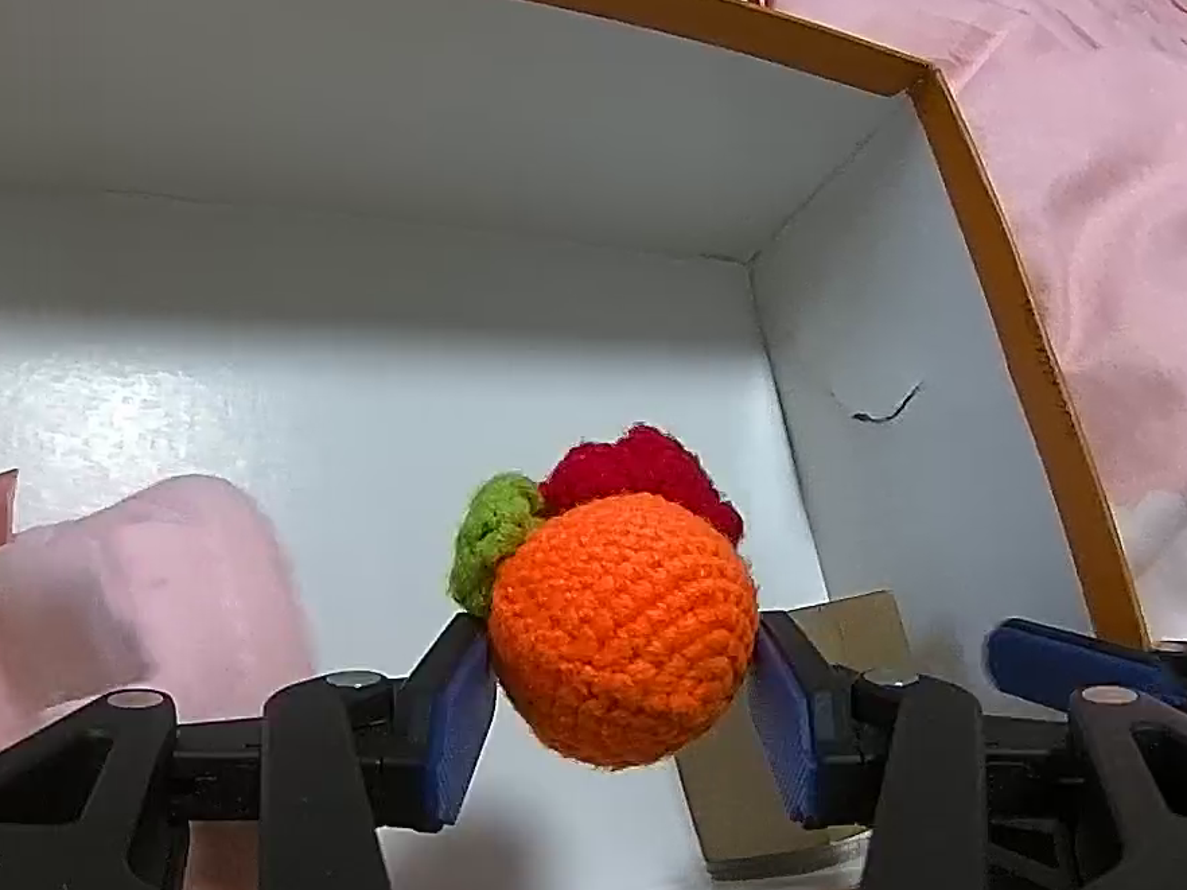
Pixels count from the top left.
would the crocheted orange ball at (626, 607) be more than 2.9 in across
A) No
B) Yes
A)
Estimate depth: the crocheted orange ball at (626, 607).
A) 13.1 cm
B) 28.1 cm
A)
